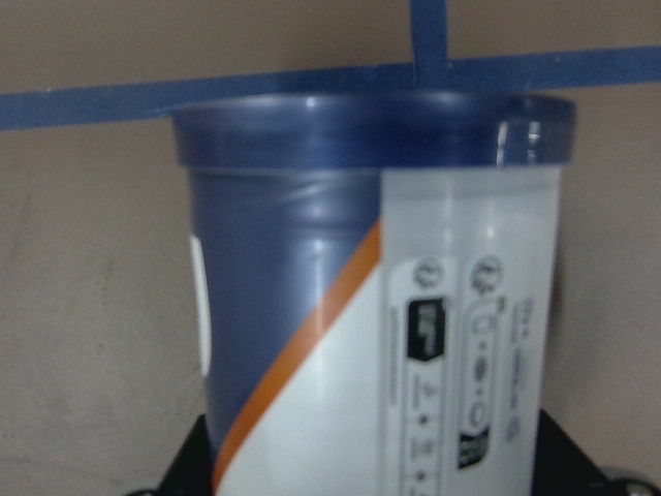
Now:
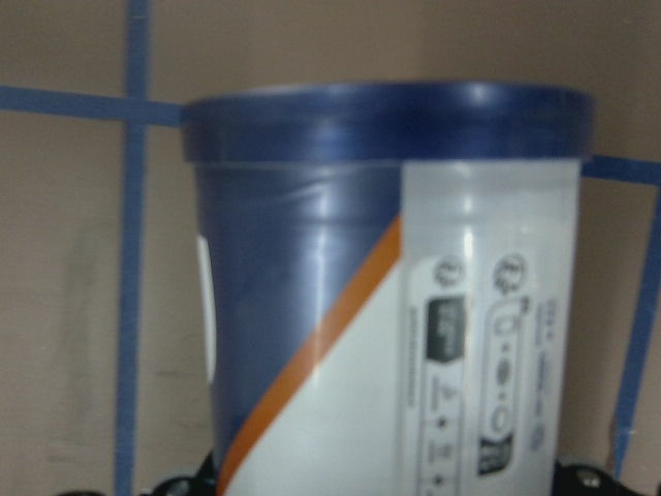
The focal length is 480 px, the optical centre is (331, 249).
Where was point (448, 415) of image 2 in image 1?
moved
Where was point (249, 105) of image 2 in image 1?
moved
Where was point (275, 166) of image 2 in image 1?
moved
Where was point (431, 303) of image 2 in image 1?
moved
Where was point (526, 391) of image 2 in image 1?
moved
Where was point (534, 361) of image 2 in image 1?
moved
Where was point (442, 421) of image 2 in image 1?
moved
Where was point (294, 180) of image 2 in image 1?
moved
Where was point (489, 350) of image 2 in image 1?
moved
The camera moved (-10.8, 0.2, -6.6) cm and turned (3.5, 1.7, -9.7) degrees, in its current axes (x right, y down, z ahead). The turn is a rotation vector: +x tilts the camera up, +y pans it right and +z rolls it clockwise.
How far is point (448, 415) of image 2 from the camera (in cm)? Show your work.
Same point in image 1: it moved, so can't triangulate
Depth ≈ 10.1 cm
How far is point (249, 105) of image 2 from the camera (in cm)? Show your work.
Same point in image 1: it moved, so can't triangulate
Depth ≈ 9.8 cm
